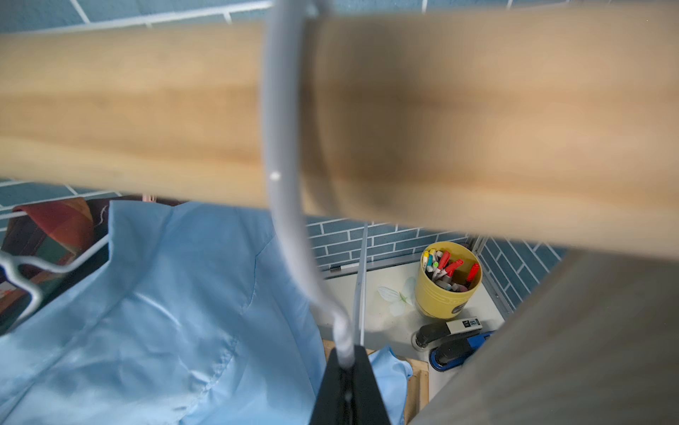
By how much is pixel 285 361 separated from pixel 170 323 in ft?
0.537

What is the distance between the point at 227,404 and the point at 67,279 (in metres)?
0.182

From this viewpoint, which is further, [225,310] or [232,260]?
[232,260]

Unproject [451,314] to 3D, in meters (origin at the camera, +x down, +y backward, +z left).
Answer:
(0.187, -0.508, -0.230)

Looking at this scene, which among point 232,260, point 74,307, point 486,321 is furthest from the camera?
point 486,321

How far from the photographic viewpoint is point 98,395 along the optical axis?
158mm

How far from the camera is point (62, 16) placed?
26.3 cm

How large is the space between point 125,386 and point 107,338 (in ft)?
0.120

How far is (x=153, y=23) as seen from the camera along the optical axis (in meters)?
0.279

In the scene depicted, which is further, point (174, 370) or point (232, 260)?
point (232, 260)

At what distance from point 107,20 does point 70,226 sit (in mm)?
222

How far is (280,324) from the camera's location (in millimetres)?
332

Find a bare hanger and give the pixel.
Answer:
(283,147)

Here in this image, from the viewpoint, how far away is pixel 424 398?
0.430 meters

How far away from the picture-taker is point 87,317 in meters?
0.146

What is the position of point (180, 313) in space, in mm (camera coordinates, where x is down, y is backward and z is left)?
(75, -203, 138)

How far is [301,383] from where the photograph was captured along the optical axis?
1.081ft

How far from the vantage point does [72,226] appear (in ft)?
0.748
